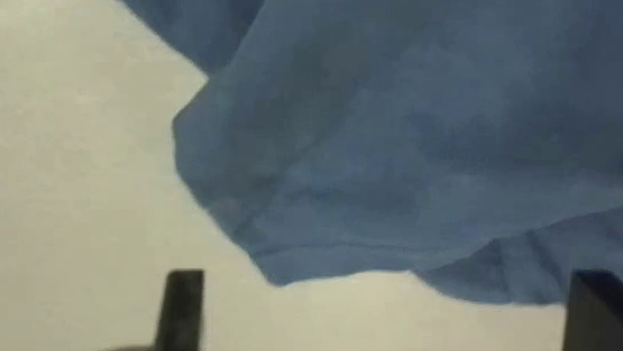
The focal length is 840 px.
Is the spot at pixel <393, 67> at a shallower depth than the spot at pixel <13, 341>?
yes
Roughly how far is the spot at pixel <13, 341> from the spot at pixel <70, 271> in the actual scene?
7.2 centimetres
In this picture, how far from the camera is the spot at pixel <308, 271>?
28.5 centimetres
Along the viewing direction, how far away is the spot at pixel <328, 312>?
33.5 centimetres
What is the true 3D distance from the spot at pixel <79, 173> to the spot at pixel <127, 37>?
7.0 centimetres
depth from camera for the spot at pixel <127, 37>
29.8 centimetres
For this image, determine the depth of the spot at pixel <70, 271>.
37.2 centimetres
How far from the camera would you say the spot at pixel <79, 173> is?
34.0 centimetres
